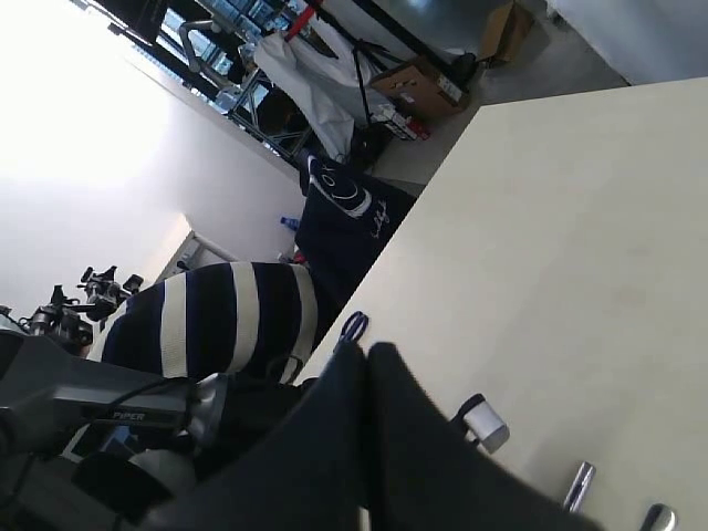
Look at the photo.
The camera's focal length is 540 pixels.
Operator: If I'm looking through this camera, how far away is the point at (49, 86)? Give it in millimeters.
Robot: 2582 mm
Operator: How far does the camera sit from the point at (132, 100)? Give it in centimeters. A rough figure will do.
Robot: 277 cm
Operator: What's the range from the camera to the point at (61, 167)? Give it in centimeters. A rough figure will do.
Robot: 260 cm
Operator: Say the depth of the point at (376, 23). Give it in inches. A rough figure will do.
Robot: 108 in
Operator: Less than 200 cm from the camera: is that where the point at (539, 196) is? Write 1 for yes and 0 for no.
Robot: 1
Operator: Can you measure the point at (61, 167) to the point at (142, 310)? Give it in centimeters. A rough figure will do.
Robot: 166 cm
